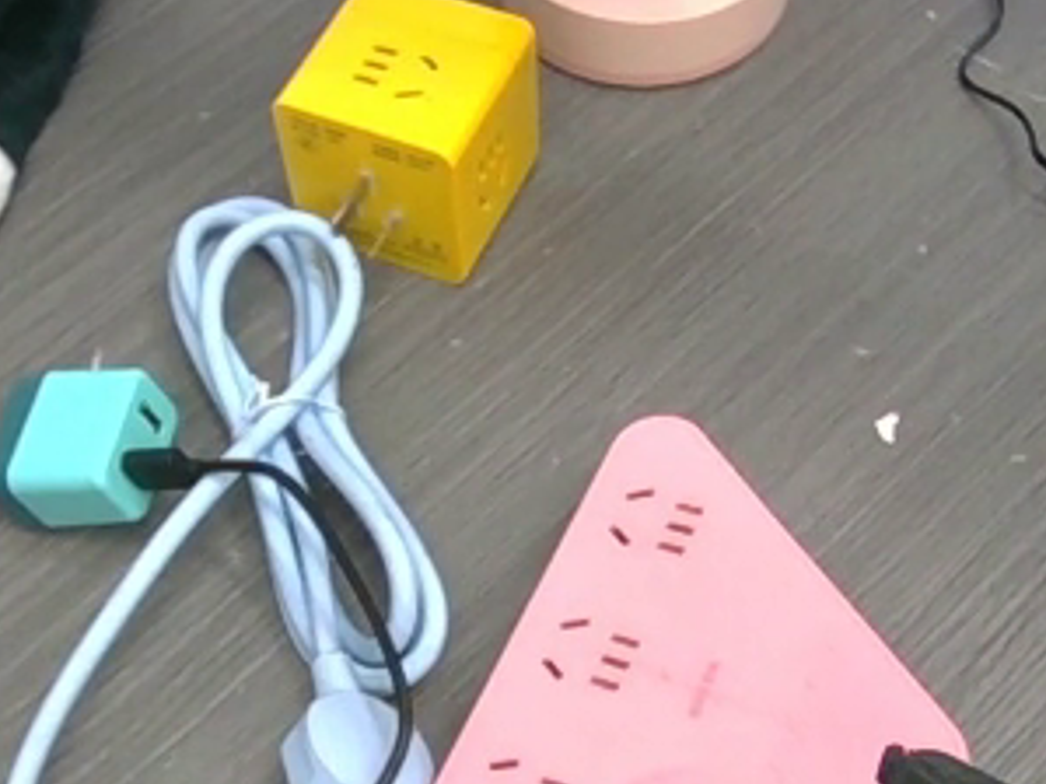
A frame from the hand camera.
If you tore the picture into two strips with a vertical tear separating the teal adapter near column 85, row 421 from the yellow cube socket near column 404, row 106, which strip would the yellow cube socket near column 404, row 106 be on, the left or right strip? Right.
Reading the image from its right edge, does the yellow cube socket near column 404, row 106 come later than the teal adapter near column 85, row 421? No.
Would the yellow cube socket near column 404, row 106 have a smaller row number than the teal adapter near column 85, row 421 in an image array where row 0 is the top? Yes.
